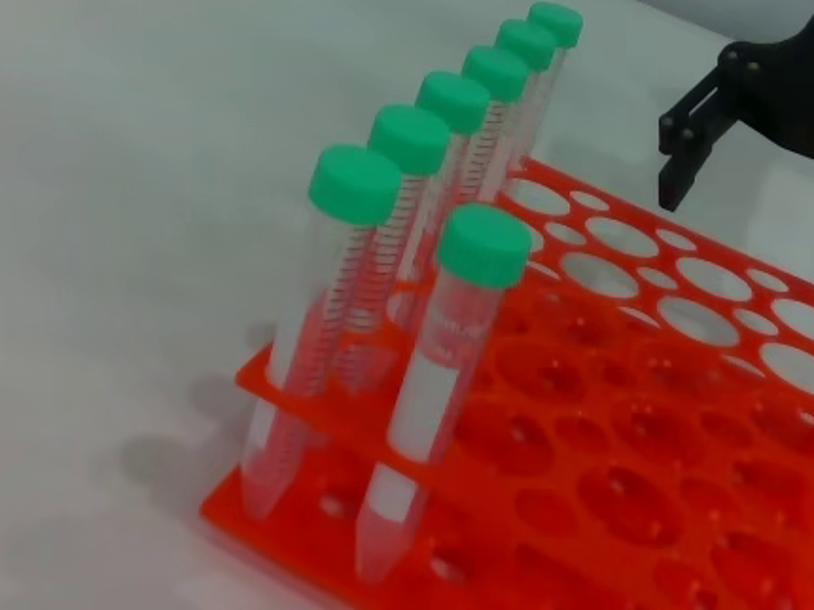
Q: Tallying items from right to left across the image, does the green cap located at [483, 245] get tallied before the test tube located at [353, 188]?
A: Yes
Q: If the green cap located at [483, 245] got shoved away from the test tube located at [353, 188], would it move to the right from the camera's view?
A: Yes
